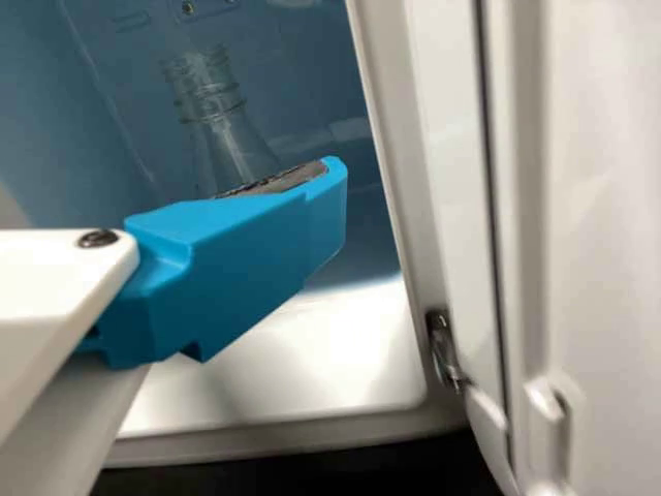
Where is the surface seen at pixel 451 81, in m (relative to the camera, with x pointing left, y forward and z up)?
(-0.028, 0.100, 0.037)

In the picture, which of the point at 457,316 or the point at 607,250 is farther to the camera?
the point at 457,316

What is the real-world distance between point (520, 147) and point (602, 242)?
0.023 meters

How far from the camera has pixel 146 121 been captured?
13.82 inches

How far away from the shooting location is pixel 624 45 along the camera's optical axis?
2.55 inches

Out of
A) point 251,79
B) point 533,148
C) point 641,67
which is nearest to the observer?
point 641,67

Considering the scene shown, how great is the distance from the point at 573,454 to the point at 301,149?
0.917ft

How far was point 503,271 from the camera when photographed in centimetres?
10.8

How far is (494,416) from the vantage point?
5.83 inches

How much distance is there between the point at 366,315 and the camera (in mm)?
242

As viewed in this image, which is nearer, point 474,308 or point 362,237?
point 474,308

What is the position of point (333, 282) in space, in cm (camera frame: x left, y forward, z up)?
(-0.4, 27.3, -2.1)

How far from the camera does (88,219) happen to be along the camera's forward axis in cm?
32.6

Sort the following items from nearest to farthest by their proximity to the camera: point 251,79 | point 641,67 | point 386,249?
point 641,67 < point 386,249 < point 251,79

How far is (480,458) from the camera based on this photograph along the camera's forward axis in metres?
0.190

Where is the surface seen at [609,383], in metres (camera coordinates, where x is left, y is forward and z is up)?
(-0.060, 0.097, -0.029)

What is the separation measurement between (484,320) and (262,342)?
0.487 feet

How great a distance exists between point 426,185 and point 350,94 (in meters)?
0.212

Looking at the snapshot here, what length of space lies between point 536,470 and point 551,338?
5.2 centimetres

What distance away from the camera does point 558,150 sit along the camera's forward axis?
0.084m

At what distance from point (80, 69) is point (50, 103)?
0.037 m

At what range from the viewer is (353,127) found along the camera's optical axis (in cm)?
33.8

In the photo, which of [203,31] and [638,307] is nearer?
[638,307]
